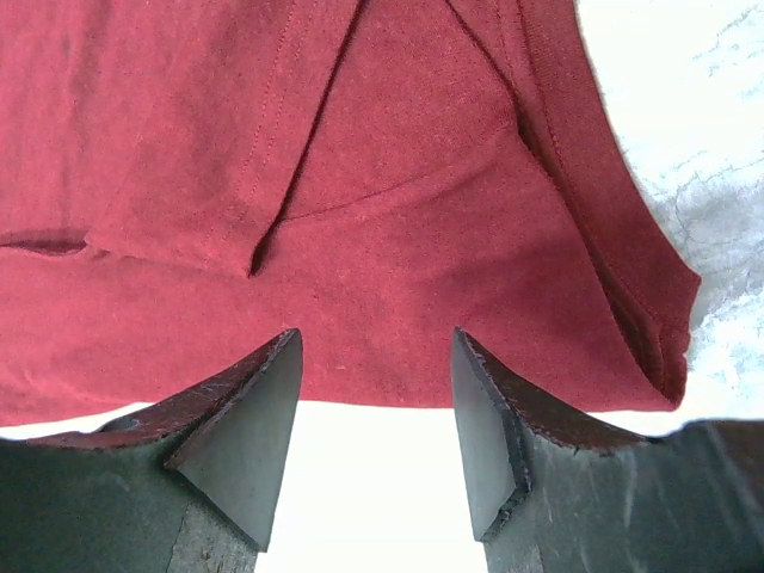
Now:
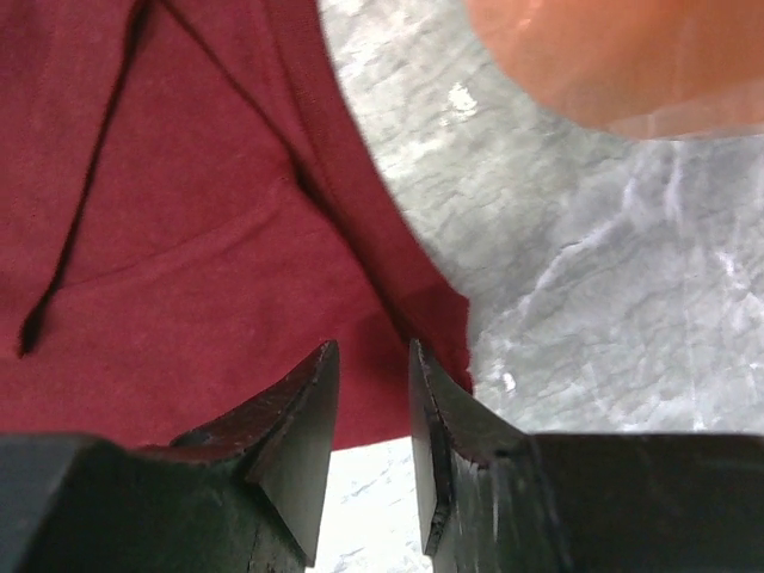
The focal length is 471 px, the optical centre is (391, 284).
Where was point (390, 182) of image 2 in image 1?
[624, 135]
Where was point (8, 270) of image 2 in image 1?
[246, 201]
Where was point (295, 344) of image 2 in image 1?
[491, 299]
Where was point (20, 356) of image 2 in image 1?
[248, 276]
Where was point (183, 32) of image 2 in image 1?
out of view
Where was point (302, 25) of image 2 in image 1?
out of view
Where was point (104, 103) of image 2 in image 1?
[337, 47]
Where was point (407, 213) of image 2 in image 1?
[638, 172]
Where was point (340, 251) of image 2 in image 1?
[556, 209]
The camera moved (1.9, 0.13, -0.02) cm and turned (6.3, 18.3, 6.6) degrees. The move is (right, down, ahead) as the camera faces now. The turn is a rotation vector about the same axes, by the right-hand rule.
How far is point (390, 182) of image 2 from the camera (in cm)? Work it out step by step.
Match in image 1: (624, 135)
Lens distortion: small
Corrected for the turn = (624, 135) rotated by (-6.3, -18.3, -6.6) degrees = (441, 187)
Parallax in x = 441 - 390 = 51 px
Pixels from centre = 441 - 391 = 50 px
Depth = (focal length × move right - pixels from centre × move ahead) / parallax = (471 × 1.9 - 50 × (-0.02)) / 51 = (894.9 - (-1)) / 51 = 895.9 / 51 = 17.6 cm
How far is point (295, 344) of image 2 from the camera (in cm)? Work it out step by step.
Match in image 1: (491, 299)
Lens distortion: small
Corrected for the turn = (491, 299) rotated by (-6.3, -18.3, -6.6) degrees = (343, 348)
Parallax in x = 343 - 295 = 48 px
Pixels from centre = 343 - 391 = -48 px
Depth = (focal length × move right - pixels from centre × move ahead) / parallax = (471 × 1.9 - (-48) × (-0.02)) / 48 = (894.9 - 0.96) / 48 = 893.94 / 48 = 18.6 cm
